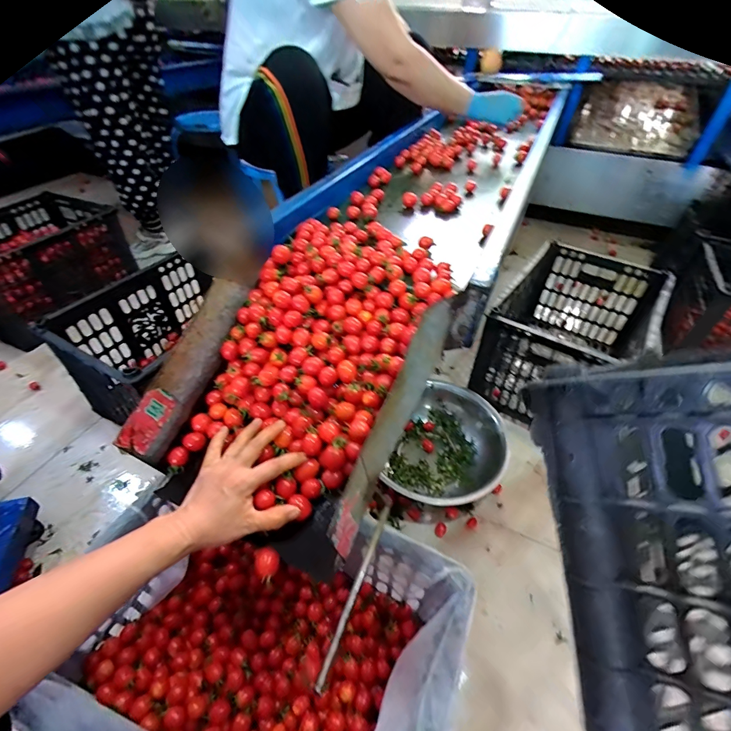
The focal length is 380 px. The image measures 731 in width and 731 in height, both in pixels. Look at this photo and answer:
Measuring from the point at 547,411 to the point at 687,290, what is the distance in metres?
1.25

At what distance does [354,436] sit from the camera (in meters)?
0.44

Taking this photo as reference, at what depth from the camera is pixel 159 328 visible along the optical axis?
102.8 centimetres

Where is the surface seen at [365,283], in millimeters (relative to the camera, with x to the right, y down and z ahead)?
(0, -120, 557)

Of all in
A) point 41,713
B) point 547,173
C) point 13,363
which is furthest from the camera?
point 547,173

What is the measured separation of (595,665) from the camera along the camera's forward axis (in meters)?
0.27

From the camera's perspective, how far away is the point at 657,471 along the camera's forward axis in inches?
9.61

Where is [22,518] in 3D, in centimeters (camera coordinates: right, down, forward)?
(-62.6, 28.0, 69.3)

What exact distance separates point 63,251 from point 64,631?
118.4cm

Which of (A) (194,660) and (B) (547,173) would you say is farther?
(B) (547,173)

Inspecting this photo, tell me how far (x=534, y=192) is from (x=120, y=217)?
157.9 cm

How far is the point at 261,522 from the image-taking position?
40.7 centimetres

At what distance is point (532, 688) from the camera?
0.59 meters

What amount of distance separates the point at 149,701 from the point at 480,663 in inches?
19.73

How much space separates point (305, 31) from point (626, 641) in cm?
112.4

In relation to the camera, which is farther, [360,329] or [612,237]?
[612,237]

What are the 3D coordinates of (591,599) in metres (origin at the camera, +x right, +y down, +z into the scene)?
(0.161, 0.166, 0.269)

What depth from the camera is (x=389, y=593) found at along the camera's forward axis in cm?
62.5

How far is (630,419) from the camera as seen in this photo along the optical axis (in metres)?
0.26

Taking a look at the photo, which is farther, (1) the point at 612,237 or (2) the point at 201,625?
(1) the point at 612,237

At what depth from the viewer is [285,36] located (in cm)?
83.9

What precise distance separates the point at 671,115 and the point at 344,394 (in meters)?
1.95

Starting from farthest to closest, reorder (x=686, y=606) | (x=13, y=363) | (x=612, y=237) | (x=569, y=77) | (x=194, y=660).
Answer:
(x=612, y=237) > (x=569, y=77) > (x=13, y=363) > (x=194, y=660) > (x=686, y=606)
